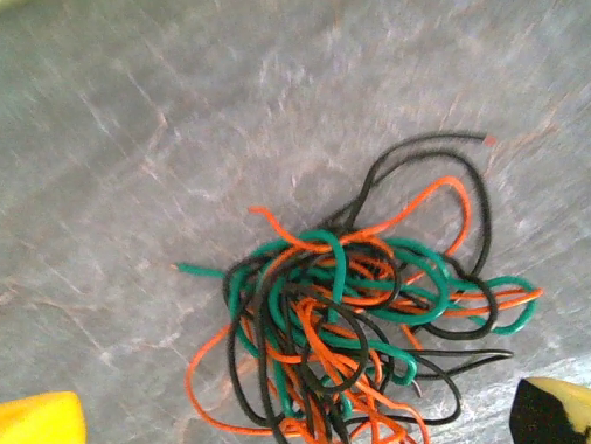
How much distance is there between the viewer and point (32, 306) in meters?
0.185

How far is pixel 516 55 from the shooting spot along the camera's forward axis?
0.175 metres

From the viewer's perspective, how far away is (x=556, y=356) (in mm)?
171

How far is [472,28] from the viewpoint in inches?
6.93

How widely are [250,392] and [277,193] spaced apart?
0.079m

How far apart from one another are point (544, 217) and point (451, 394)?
0.075m

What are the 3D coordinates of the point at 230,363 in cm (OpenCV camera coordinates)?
(-2.4, 5.3, 17.0)

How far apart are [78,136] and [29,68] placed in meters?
0.035

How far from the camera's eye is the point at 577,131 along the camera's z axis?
17.3 cm

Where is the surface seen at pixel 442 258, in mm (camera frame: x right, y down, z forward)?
(55, 14, 173)

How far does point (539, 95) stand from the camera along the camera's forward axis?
0.174m

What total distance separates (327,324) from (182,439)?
8.2cm

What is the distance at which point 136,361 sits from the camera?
0.597ft

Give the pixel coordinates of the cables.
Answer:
(353,325)

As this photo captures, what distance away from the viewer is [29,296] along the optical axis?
18.6 centimetres
